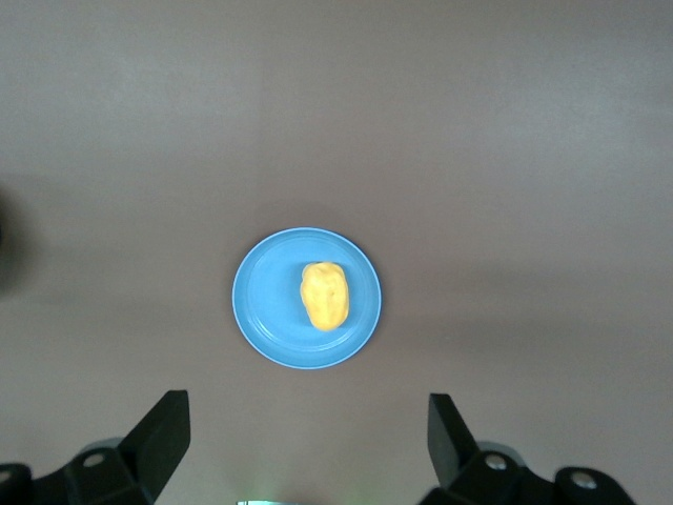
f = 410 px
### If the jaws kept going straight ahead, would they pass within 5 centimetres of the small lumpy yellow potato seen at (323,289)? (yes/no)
yes

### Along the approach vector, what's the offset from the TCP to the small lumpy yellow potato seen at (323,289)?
approximately 0.343 metres

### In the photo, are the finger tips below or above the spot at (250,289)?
below

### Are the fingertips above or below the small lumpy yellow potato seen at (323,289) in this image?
below

